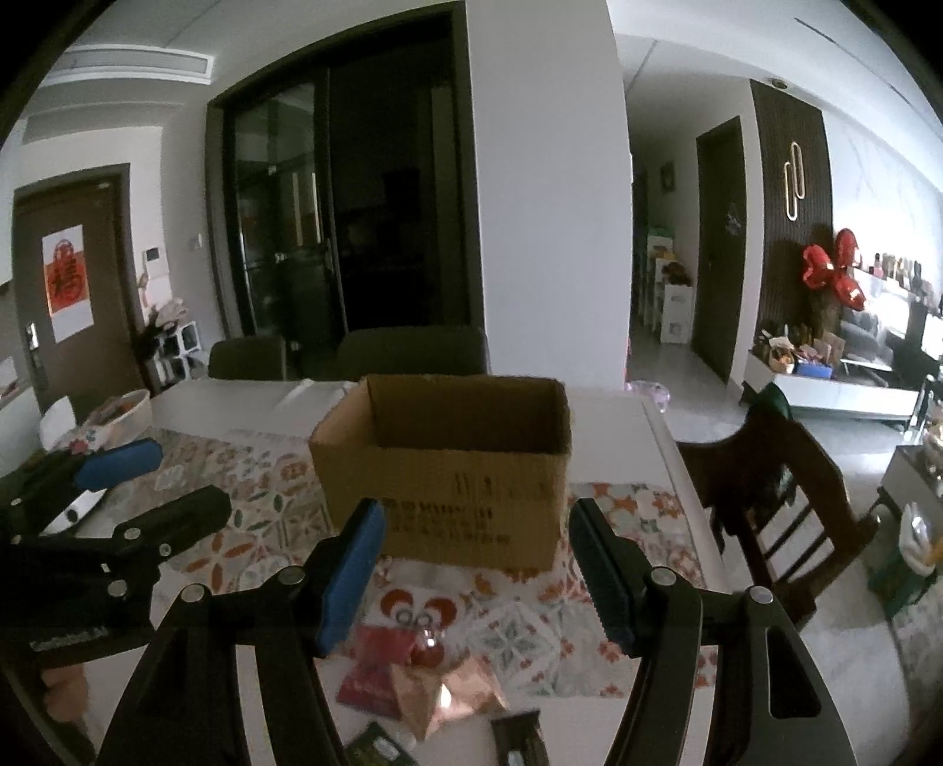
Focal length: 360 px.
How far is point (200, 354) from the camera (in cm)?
174.9
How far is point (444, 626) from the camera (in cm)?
28.6
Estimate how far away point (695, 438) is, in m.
1.767
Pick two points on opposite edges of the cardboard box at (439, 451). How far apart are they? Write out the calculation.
Real size ≈ 20.2 cm
Edge pixels: (434, 562), (443, 376)
Size in pixels = √((443 − 434)² + (562 − 376)²) = 186 px
